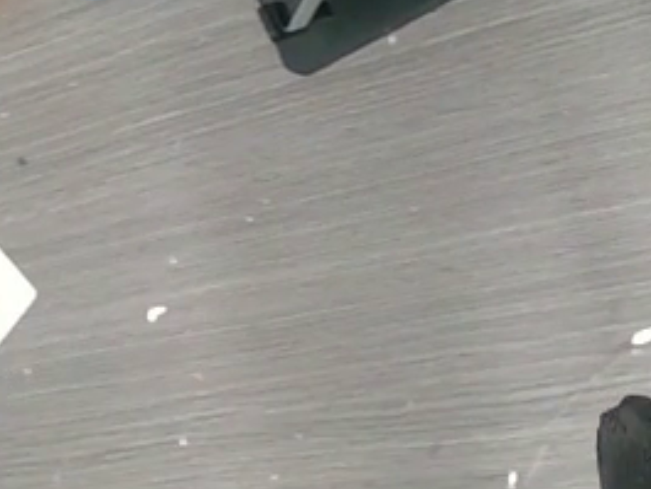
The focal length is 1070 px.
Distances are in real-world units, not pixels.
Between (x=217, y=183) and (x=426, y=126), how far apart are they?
0.10 meters

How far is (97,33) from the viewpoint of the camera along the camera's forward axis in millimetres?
518

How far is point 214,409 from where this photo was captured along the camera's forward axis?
500mm

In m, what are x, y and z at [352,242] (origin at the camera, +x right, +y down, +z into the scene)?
(0.012, -0.001, 0.472)

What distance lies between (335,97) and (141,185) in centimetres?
10.7

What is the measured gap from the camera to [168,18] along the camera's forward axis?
0.50 meters

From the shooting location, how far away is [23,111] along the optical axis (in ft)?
1.76

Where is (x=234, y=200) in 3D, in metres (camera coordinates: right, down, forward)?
(-0.042, -0.020, 0.493)

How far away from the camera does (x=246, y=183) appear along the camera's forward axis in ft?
1.61

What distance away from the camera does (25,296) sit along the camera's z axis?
21.26 inches

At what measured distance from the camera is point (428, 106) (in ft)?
1.50

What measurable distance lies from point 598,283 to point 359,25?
14.9cm

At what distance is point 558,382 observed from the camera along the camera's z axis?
0.44m

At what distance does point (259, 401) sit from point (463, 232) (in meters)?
0.12

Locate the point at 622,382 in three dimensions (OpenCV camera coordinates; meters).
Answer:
(0.120, 0.056, 0.430)

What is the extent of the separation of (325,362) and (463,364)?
0.208 feet

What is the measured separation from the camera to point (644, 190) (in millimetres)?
424
